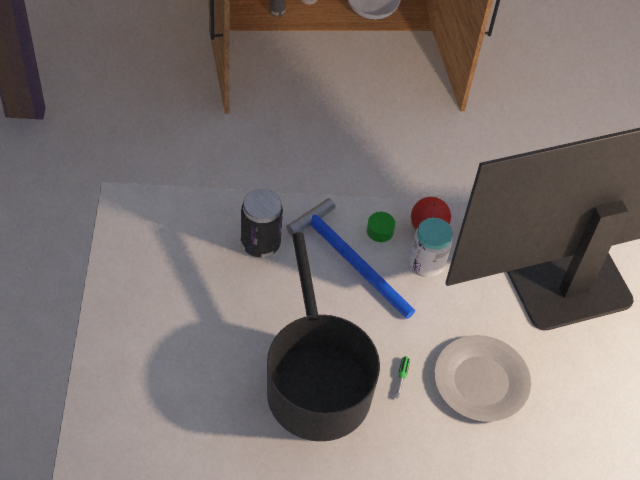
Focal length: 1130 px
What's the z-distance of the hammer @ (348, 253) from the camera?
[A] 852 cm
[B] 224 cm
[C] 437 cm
B
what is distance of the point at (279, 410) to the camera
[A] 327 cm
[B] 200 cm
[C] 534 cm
B
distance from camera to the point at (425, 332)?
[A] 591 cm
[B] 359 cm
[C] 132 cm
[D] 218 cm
D
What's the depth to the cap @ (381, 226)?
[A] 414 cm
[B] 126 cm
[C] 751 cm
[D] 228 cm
D
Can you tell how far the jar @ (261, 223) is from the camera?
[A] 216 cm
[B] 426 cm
A
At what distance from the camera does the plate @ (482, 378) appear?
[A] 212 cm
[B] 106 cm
A
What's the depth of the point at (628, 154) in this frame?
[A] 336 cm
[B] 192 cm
B
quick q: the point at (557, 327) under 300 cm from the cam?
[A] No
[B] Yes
B
